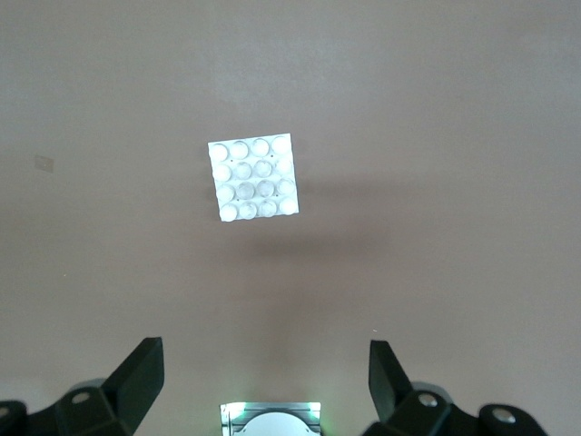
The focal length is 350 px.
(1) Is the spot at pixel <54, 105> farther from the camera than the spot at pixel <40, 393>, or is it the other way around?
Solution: the spot at pixel <40, 393>
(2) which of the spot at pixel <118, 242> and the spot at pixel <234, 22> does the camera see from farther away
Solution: the spot at pixel <118, 242>
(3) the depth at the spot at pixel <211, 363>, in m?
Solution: approx. 0.662 meters
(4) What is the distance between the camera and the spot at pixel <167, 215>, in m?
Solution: approx. 0.580 meters
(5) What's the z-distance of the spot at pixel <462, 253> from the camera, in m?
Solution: approx. 0.601 meters
